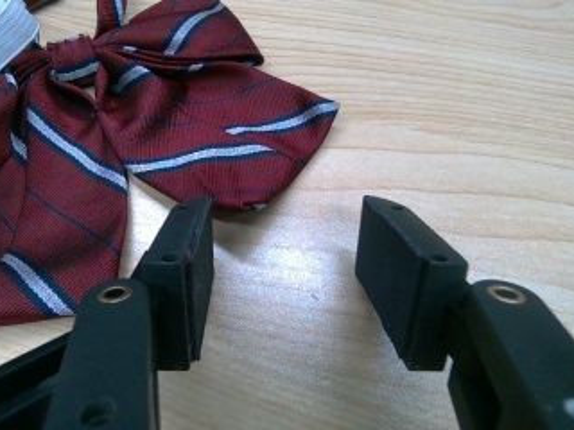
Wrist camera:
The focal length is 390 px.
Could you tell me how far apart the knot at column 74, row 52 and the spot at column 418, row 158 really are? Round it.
~12 centimeters
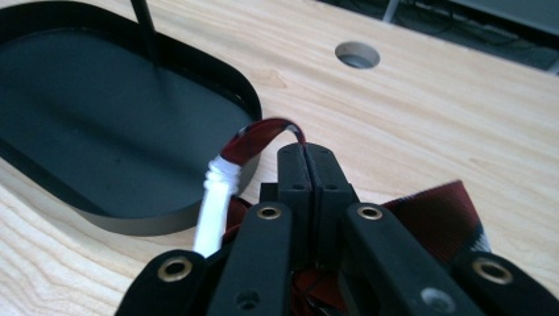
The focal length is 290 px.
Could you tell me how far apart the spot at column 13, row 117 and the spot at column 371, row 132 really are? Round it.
~30 centimeters
